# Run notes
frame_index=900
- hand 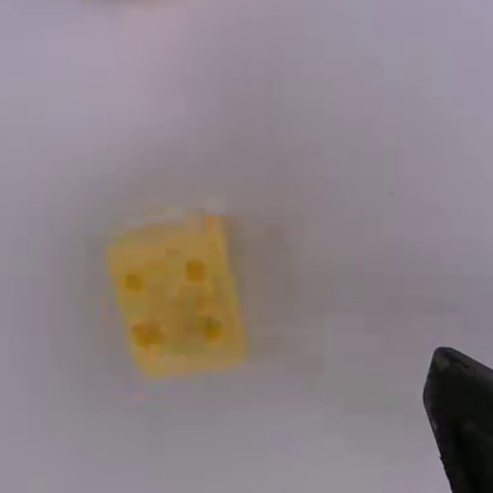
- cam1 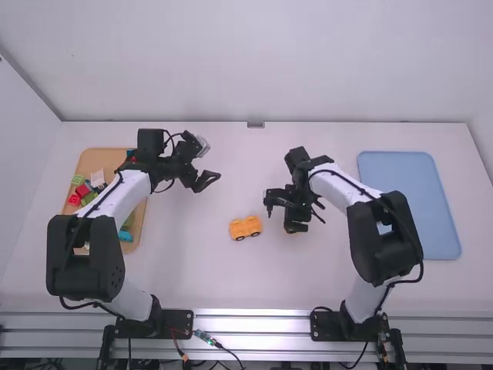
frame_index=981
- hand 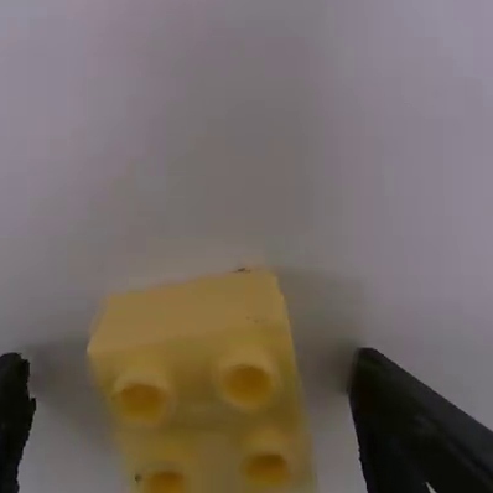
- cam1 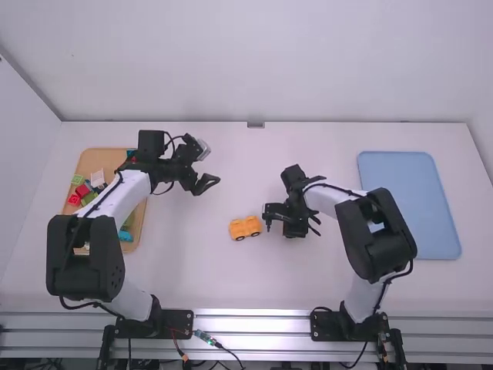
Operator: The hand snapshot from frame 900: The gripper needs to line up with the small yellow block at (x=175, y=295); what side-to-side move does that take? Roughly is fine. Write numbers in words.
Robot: four millimetres to the left
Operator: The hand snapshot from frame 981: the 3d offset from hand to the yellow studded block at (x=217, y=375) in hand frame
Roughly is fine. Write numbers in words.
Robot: four millimetres to the right / sixteen millimetres up / fifteen millimetres back
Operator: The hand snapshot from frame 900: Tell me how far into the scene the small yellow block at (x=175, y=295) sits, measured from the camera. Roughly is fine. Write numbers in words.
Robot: one hundred thirty millimetres
